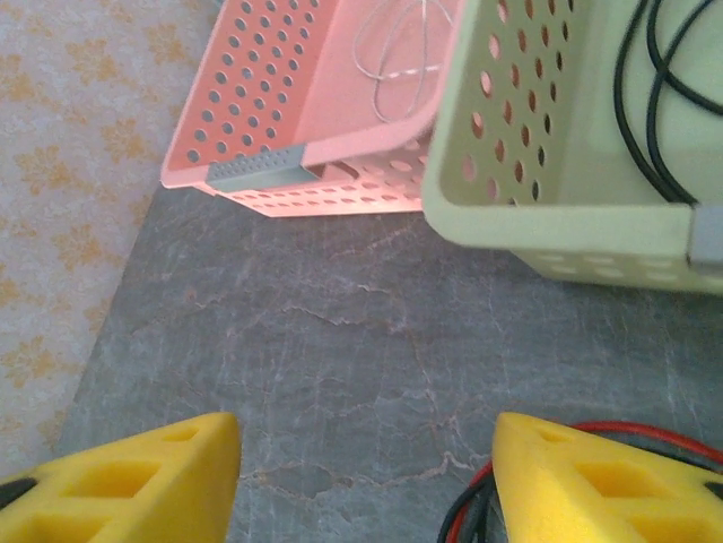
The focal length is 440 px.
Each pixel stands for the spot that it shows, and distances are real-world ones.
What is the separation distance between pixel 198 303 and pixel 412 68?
243 mm

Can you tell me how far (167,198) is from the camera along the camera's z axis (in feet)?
1.563

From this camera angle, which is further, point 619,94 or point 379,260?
point 379,260

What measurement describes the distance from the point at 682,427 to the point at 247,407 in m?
0.228

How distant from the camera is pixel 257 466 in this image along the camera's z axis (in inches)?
10.16

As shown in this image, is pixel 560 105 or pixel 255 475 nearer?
pixel 560 105

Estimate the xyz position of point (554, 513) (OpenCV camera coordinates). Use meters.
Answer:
(0.028, 0.037, 0.066)

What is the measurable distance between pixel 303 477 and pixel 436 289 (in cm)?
12.3

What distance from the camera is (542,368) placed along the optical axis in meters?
0.173

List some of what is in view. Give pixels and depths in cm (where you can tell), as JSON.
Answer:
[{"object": "black cable", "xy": [652, 118]}, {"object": "pink basket", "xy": [260, 170], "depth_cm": 19.6}]

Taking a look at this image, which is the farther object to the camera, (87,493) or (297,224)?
(297,224)

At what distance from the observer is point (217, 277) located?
0.355m

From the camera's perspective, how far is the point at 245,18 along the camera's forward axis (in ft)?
1.014

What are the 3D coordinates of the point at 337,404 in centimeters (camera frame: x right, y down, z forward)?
(-1.5, 7.2, 23.4)

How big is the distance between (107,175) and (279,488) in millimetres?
467

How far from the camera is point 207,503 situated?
76mm

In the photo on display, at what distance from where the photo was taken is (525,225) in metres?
0.104

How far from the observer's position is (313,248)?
0.288m
